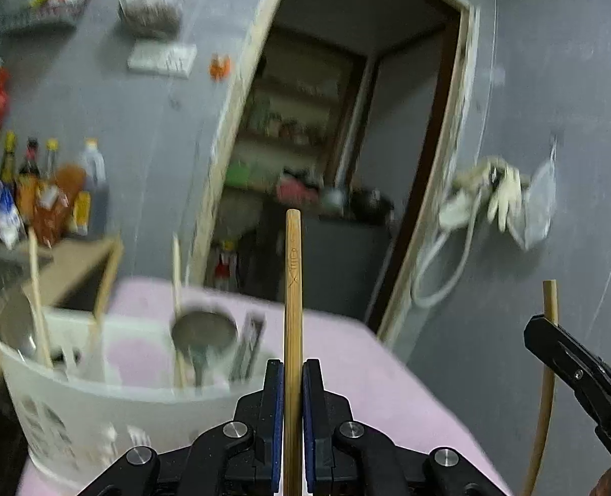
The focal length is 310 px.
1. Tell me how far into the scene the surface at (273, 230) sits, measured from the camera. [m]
1.465 meters
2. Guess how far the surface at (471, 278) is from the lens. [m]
0.925 meters
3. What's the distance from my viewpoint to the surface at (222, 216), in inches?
81.0 inches
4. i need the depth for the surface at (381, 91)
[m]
1.812 meters
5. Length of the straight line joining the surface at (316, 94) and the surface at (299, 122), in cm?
24.7 centimeters
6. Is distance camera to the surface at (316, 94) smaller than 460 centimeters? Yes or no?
yes
